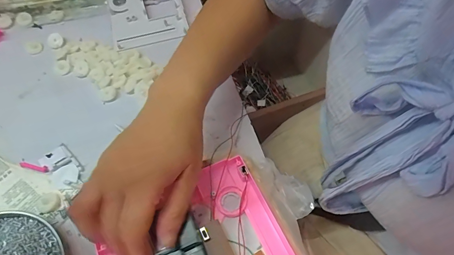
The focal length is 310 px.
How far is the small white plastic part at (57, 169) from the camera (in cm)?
36.5
